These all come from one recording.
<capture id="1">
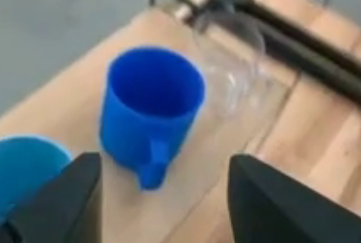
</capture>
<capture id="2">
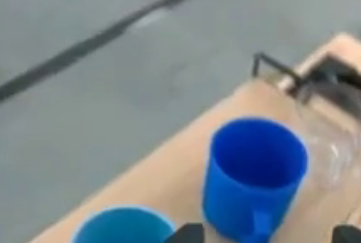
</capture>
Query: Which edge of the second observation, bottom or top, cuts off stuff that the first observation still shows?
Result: bottom
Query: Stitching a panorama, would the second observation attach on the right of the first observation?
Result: no
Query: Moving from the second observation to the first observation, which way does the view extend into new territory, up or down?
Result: down
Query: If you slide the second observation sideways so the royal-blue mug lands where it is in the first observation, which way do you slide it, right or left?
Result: left
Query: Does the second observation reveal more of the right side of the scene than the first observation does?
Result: no
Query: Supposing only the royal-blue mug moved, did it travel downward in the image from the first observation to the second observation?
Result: yes
